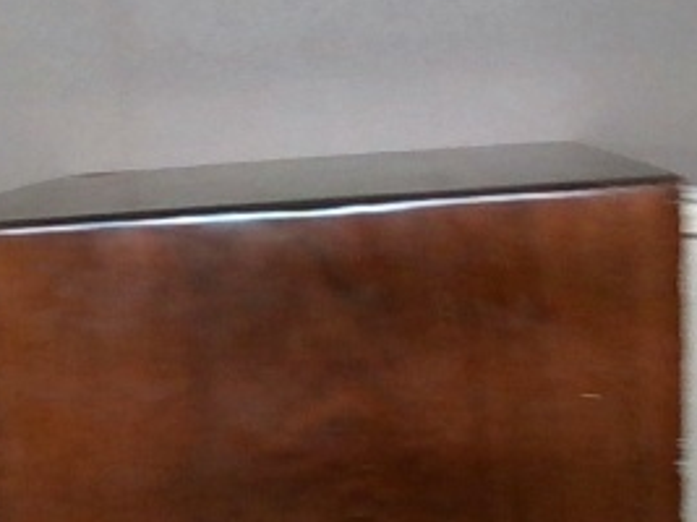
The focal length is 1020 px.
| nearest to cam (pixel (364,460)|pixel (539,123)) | Pixel (364,460). |
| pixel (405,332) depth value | 314 millimetres. |
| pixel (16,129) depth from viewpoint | 515 millimetres. |
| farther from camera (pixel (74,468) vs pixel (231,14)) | Pixel (231,14). |
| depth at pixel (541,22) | 494 millimetres. |
